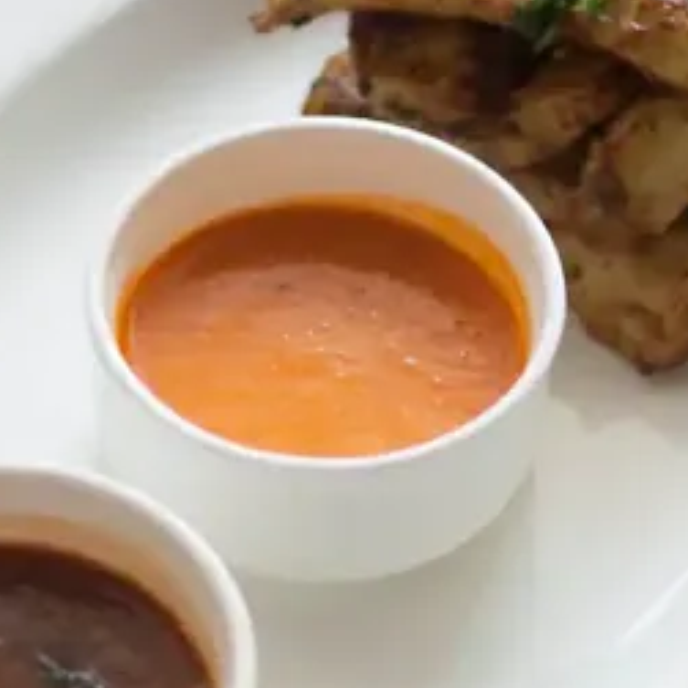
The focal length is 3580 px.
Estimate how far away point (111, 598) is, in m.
0.48
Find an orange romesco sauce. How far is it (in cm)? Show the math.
Pixel: (327, 324)
Edges: (119, 330), (524, 324)
Size in the image = sqrt((524 - 119)^2 + (330 - 324)^2) = 405 px
Actual size ≈ 6.1 cm
Depth = focal length * actual size / size in the image = 3580 * 6.1 / 405 = 53.9 cm
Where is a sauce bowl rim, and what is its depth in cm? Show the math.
Pixel: (333, 461)
Edges: (91, 291), (563, 297)
Size in the image = sqrt((563 - 91)^2 + (297 - 291)^2) = 472 px
Actual size ≈ 7.0 cm
Depth = focal length * actual size / size in the image = 3580 * 7.0 / 472 = 53.1 cm
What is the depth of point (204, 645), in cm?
47.9
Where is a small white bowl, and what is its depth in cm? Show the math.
Pixel: (297, 486)
Edges: (319, 119), (330, 579)
Size in the image = sqrt((330 - 319)^2 + (579 - 119)^2) = 460 px
Actual size ≈ 6.7 cm
Depth = focal length * actual size / size in the image = 3580 * 6.7 / 460 = 52.1 cm
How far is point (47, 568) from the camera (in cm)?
48.5
